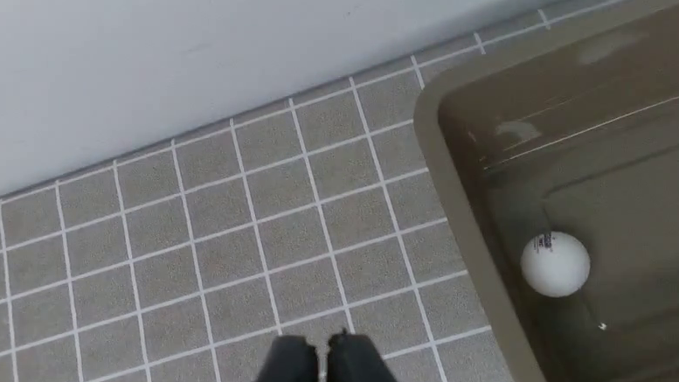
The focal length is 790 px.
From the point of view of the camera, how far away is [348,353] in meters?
0.11

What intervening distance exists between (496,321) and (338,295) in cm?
14.1

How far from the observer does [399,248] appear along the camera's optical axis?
1.764ft

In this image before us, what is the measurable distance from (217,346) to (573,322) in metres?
0.23

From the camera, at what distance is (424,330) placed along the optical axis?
0.51 meters

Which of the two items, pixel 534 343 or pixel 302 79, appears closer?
pixel 534 343

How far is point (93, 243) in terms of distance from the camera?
1.902 ft

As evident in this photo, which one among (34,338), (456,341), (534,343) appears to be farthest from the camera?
(34,338)

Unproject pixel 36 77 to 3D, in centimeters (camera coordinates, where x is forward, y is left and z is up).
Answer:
(50.5, 19.6, 7.4)

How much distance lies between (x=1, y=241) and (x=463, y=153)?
1.160ft

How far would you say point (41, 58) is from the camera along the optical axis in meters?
0.49

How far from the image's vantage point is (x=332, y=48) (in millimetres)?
565

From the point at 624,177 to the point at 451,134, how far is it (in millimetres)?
127

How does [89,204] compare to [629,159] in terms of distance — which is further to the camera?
[89,204]

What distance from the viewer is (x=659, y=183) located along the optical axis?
52.5cm

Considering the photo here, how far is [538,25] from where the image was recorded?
0.58 metres

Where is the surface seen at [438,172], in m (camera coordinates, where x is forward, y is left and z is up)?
(0.457, -0.057, 0.011)

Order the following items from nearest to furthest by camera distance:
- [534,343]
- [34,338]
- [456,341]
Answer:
1. [534,343]
2. [456,341]
3. [34,338]

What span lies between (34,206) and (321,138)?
0.751 feet

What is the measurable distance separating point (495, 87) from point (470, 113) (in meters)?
0.02

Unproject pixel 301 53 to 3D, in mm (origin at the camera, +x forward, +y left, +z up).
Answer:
(561, 27, 98)

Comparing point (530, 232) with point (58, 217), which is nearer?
point (530, 232)

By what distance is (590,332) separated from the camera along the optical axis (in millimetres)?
496
